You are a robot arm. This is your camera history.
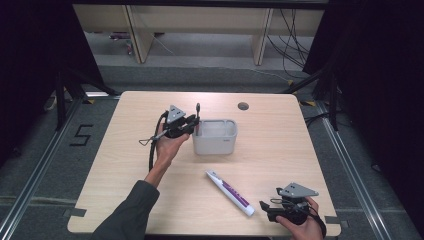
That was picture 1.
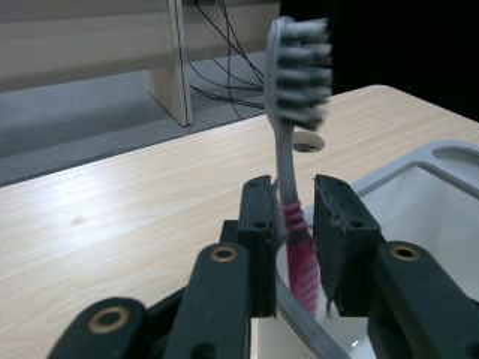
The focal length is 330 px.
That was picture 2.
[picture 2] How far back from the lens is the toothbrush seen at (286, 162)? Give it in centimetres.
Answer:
Approximately 9.7 centimetres.
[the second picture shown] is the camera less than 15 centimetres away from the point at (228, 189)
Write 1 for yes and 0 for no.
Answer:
0
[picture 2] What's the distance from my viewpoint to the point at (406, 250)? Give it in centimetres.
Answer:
Approximately 6.8 centimetres.
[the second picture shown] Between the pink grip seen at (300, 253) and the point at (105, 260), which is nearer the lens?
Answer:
The pink grip seen at (300, 253).
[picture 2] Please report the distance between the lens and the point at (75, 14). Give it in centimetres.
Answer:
Approximately 123.2 centimetres.
